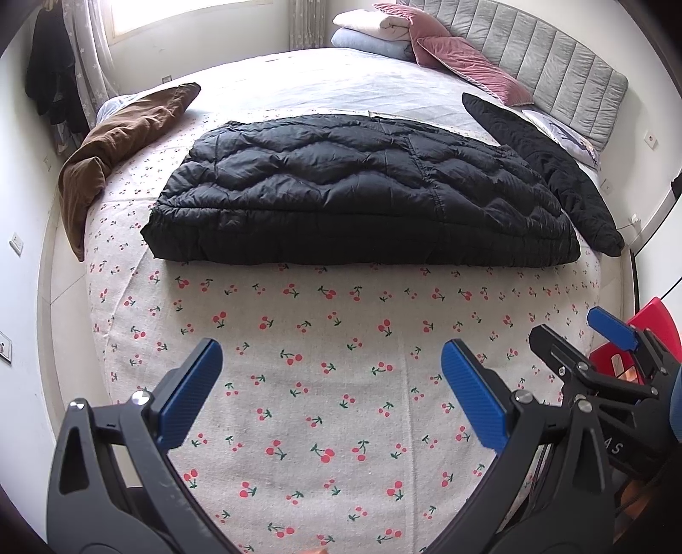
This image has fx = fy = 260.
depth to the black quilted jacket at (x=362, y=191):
0.24 metres
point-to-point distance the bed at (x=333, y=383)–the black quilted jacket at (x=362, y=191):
0.17 metres
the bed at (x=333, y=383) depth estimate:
0.21 metres
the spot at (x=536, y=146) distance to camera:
0.46 metres
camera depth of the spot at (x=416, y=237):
0.25 metres
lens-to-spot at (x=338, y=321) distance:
0.24 metres
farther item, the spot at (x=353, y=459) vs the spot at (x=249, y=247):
the spot at (x=249, y=247)
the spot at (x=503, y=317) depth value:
0.26 metres
